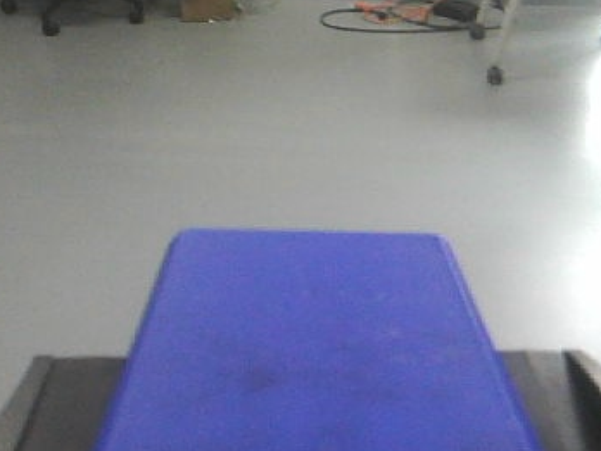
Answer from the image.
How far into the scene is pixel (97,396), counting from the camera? 10 centimeters
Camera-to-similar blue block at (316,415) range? 8 centimeters
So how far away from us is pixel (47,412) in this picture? 10 centimeters
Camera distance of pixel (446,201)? 210 centimeters
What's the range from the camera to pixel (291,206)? 210 centimeters
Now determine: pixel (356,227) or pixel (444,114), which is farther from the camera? Pixel (444,114)
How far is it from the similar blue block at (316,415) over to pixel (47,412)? 3 centimeters
